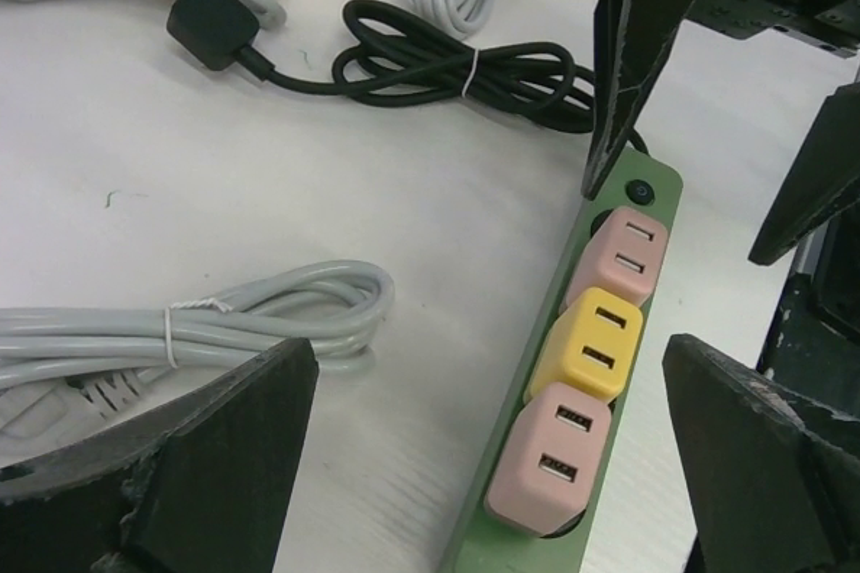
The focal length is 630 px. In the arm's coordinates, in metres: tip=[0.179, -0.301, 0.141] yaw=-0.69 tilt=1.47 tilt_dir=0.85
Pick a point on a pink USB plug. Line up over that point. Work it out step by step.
Pink USB plug: pixel (536, 497)
Where the gripper would land: (415, 490)
Offset right in the image ≈ 0.029 m
Offset up in the image ≈ -0.018 m
Image right, in the arm's axes = (cos(yaw), sin(yaw)) = (cos(-0.69), sin(-0.69)) = (0.771, -0.637)
Image up, in the arm's axes = (-sin(yaw), cos(yaw)) = (0.637, 0.771)
Move = offset right × image right + offset up × image up = 0.029 × (0.771, -0.637) + (-0.018) × (0.637, 0.771) = (0.011, -0.032) m
Target = tip + move = (0.179, -0.301) + (0.011, -0.032) = (0.190, -0.333) m
Length of the move = √(0.011² + (-0.032)²) = 0.034 m
Lined up before moving (within 0.02 m)? 0.034 ≥ 0.02, so no
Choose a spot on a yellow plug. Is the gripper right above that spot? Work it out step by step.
Yellow plug: pixel (592, 340)
Where the gripper would land: (415, 490)
Offset right in the image ≈ 0.052 m
Offset up in the image ≈ 0.036 m
Image right, in the arm's axes = (cos(yaw), sin(yaw)) = (cos(-0.69), sin(-0.69)) = (0.771, -0.637)
Image up, in the arm's axes = (-sin(yaw), cos(yaw)) = (0.637, 0.771)
Move = offset right × image right + offset up × image up = 0.052 × (0.771, -0.637) + 0.036 × (0.637, 0.771) = (0.063, -0.005) m
Target = tip + move = (0.179, -0.301) + (0.063, -0.005) = (0.242, -0.306) m
Length of the move = √(0.063² + (-0.005)²) = 0.063 m
Lined up (within 0.02 m)? 0.063 ≥ 0.02, so no
